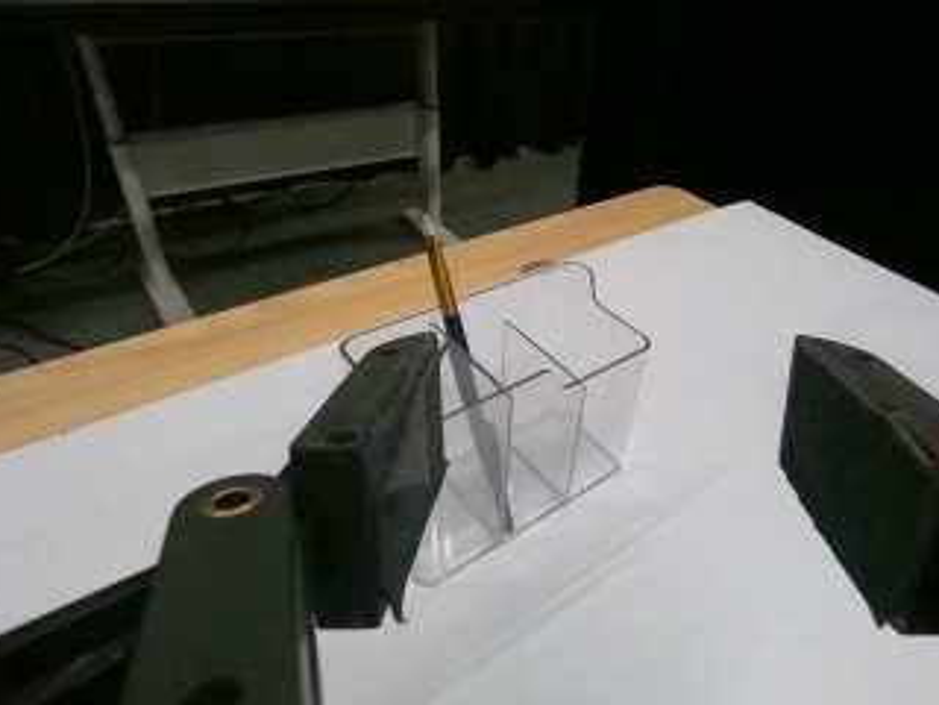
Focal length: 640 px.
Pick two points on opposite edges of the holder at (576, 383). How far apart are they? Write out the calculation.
True span ≈ 11.2 cm
Opposite edges: (469, 302), (552, 512)
Span in the image = √((552 − 469)² + (512 − 302)²) = 226 px
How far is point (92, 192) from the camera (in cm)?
164.5
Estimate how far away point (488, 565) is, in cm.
29.4
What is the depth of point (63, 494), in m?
0.301
